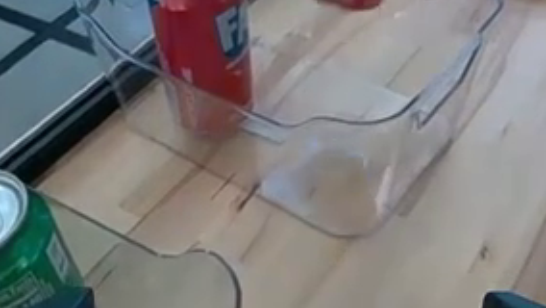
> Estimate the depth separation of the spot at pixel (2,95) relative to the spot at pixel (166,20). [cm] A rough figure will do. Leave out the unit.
156
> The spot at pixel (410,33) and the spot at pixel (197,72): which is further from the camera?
spot at pixel (410,33)
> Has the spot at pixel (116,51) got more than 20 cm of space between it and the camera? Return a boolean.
True
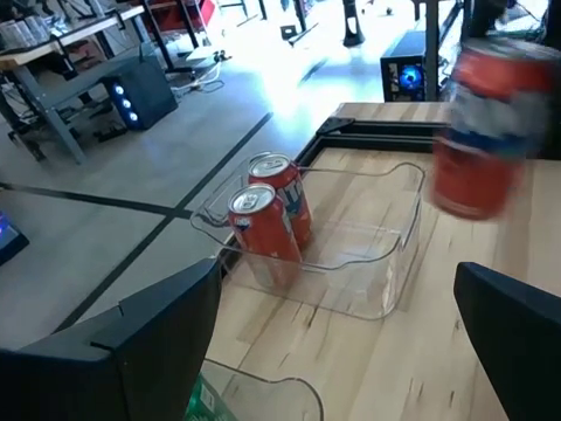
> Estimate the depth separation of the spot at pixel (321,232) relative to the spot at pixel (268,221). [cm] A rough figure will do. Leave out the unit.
13
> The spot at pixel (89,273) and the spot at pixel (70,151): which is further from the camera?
spot at pixel (70,151)
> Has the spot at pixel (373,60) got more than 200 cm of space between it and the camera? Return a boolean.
True
